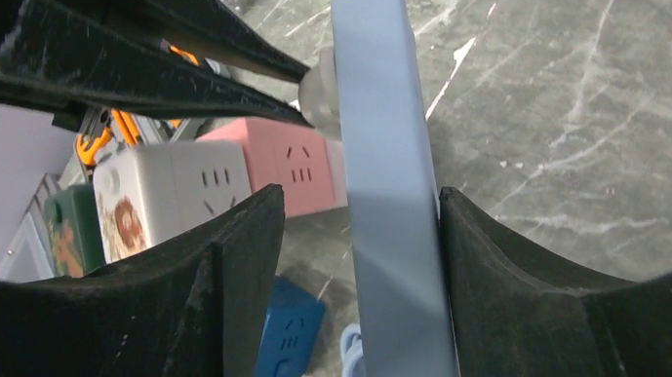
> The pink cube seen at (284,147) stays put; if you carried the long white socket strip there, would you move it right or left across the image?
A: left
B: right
A
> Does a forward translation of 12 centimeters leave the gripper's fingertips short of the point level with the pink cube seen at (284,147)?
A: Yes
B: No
B
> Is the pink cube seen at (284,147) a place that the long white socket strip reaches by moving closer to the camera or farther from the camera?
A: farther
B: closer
A
